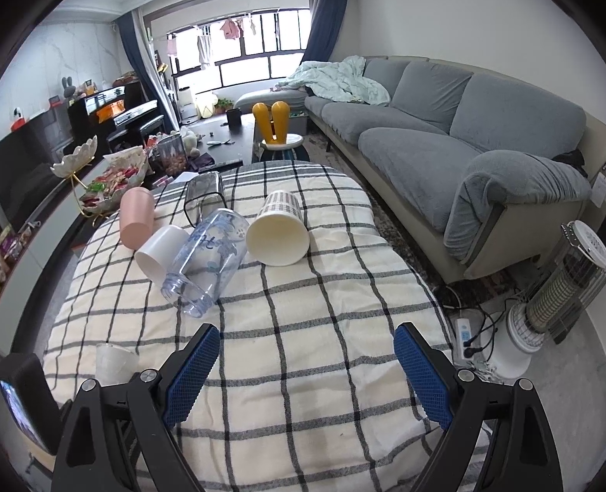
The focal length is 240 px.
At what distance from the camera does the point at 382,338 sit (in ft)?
0.699

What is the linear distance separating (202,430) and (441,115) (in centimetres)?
166.8

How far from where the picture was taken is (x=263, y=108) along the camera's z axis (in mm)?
1161

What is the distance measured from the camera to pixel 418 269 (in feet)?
2.873

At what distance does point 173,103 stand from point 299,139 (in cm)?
346.8

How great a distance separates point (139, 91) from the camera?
2165 millimetres

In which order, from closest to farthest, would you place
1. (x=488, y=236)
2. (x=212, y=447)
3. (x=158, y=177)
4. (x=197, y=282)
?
(x=212, y=447) → (x=197, y=282) → (x=488, y=236) → (x=158, y=177)

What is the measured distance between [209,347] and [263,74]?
4.856m

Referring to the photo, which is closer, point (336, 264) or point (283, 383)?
point (283, 383)

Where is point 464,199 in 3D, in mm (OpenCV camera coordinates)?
(364, -112, 447)

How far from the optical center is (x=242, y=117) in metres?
1.388

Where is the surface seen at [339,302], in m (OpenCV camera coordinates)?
(0.039, 0.060, 0.248)

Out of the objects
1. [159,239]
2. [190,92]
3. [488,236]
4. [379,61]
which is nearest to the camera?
[159,239]

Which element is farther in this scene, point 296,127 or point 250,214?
point 296,127

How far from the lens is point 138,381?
0.059 m

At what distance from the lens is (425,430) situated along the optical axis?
0.454ft

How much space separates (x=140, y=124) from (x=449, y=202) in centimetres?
295.0

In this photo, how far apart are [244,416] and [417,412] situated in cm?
15.2

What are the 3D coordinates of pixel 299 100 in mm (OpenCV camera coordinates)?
(-40, -1450, 2055)

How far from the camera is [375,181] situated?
40.40 inches

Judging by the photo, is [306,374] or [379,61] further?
[379,61]

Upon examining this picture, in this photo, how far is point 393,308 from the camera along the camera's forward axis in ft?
0.775

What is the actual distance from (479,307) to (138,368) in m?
0.984
